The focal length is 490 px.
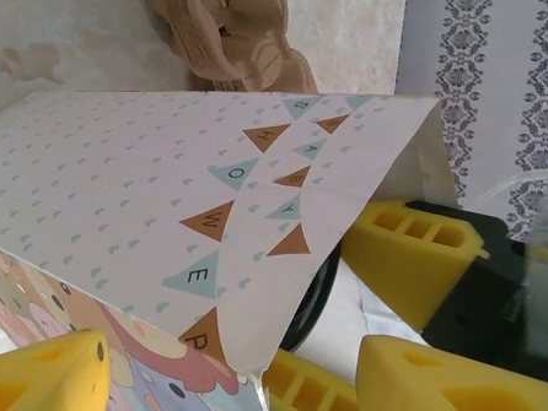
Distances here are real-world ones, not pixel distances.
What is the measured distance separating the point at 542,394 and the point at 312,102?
131 mm

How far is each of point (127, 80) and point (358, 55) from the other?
1.270ft

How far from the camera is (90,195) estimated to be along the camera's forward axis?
0.589 feet

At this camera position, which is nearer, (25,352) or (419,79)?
(25,352)

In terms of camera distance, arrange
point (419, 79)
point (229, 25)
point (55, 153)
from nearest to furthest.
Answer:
point (55, 153) < point (229, 25) < point (419, 79)

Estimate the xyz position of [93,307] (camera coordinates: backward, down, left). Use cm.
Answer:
(-14.4, 3.1, 5.5)

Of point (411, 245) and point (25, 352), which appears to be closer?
point (25, 352)

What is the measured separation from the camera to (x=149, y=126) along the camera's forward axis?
208mm

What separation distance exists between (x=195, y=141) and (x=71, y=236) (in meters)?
0.058

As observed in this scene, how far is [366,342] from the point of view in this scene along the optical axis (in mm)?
92

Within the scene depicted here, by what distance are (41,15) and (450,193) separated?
0.923 ft

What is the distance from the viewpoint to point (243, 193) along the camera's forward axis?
5.97 inches

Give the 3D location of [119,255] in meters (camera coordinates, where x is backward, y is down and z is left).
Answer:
(-0.148, 0.016, 0.048)

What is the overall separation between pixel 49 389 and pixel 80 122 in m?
0.195

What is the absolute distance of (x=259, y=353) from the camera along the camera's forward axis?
11.0cm

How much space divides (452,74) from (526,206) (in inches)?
9.20

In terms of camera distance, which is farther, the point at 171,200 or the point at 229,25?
the point at 229,25

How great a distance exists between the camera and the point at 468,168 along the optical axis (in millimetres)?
784

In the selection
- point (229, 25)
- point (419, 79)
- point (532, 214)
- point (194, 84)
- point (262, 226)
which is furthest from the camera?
point (419, 79)

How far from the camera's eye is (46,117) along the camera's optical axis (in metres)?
0.258

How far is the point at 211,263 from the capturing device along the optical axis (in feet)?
0.435

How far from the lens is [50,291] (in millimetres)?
165

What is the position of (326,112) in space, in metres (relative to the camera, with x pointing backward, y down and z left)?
(-0.174, -0.034, -0.018)
